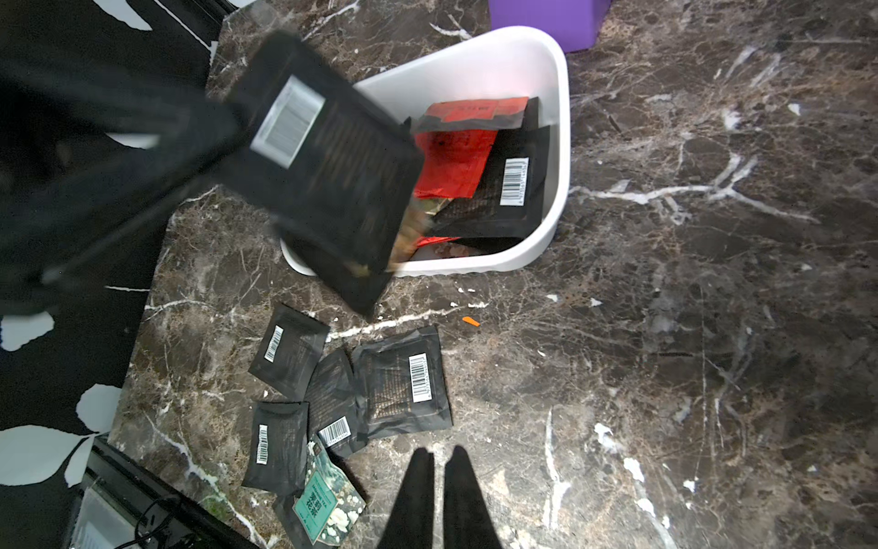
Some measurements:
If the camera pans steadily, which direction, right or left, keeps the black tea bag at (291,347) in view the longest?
left
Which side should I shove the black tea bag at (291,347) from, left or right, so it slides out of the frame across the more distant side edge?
left
